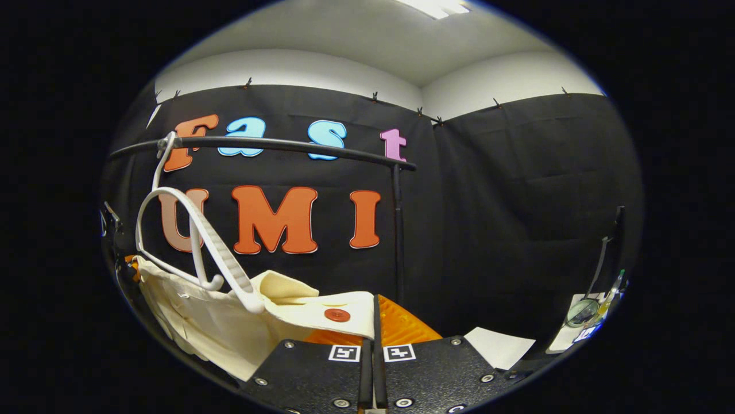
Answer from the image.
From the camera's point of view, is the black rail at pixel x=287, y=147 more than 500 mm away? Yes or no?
No.
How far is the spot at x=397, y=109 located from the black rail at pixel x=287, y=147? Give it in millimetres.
The estimated distance from the black rail at pixel x=287, y=147 to the spot at x=397, y=109 is 1130 mm.
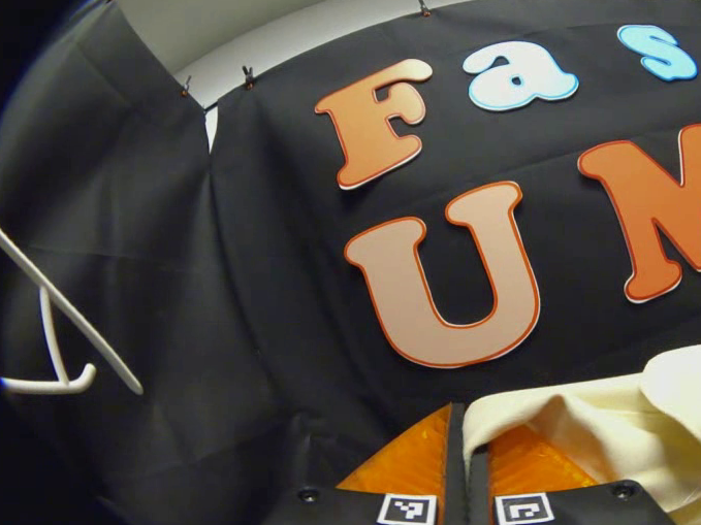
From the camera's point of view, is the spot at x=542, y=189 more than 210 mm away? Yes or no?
Yes.
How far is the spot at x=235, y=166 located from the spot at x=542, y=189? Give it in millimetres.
The estimated distance from the spot at x=542, y=189 to the spot at x=235, y=166 is 697 mm.
